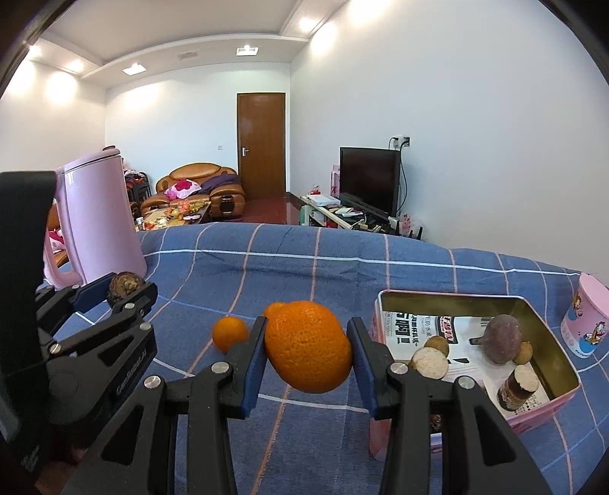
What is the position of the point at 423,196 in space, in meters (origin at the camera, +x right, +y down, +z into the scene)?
(0.738, -0.419, 1.310)

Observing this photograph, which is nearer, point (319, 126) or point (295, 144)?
point (319, 126)

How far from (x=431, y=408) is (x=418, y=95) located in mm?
1685

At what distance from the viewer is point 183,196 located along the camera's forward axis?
2859 mm

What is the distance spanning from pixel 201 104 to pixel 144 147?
4.114 feet

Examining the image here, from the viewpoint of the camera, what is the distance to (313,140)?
2868 millimetres

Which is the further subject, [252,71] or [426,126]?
[252,71]

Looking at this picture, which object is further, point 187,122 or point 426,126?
point 187,122

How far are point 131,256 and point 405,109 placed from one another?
171.2cm

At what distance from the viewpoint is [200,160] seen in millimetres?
3501

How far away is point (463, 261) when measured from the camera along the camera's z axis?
0.837 ft

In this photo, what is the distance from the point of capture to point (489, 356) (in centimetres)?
16.4

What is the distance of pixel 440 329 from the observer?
0.219 metres

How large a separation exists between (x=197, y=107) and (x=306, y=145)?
7.026ft

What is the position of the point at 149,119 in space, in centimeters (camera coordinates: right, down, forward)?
(-277.1, -250.7, 281.7)

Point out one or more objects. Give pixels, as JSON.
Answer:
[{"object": "pink tin box", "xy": [548, 409]}, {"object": "pink cup", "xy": [588, 318]}]

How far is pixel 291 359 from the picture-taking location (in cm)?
8.8

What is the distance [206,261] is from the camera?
12.29 inches
